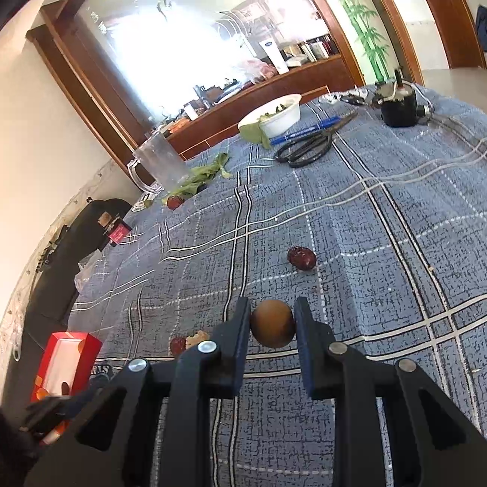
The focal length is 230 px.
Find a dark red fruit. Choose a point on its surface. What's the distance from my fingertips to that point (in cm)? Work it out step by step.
Where the fingertips would meet: pixel (272, 311), depth ≈ 12.9 cm
Dark red fruit: pixel (301, 257), depth ≈ 18.1 cm
Forward = object depth − fingertip depth = 18.1 − 12.9 = 5.2 cm
Right of the fingertips ≈ 2.3 cm
Down from the fingertips ≈ -2.8 cm
Straight-line distance = √(forward² + right² + down²) = √(5.2² + 2.3² + (-2.8)²) = 6.3 cm
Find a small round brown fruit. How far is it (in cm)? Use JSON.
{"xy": [272, 320], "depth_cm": 10.8}
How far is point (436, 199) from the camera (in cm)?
16.2
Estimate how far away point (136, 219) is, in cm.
53.6
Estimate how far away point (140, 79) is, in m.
0.98
